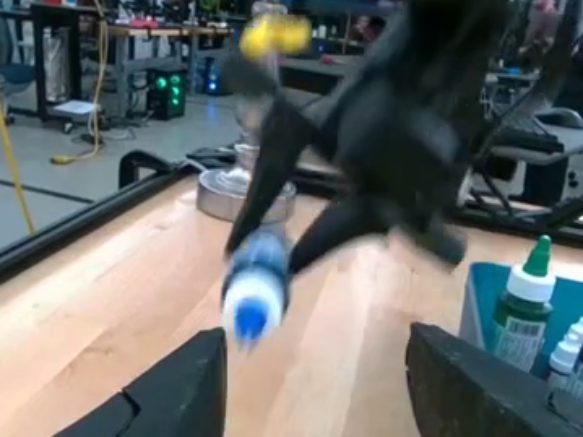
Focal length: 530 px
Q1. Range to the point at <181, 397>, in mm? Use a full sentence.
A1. Measured from the camera, the point at <181, 397> is 71 millimeters away.

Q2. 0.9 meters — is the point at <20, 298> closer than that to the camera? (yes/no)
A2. Yes.

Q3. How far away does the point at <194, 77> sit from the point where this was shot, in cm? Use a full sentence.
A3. In this image, the depth of the point at <194, 77> is roughly 495.7 centimeters.

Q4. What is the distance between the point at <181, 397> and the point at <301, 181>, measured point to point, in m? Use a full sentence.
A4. Taking depth into account, the point at <181, 397> and the point at <301, 181> are 0.684 meters apart.

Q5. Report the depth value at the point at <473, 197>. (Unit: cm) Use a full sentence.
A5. The point at <473, 197> sits 73.8 centimeters from the camera.

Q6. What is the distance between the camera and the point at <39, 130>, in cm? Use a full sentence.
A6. Looking through the camera, the point at <39, 130> is about 378.2 centimeters away.

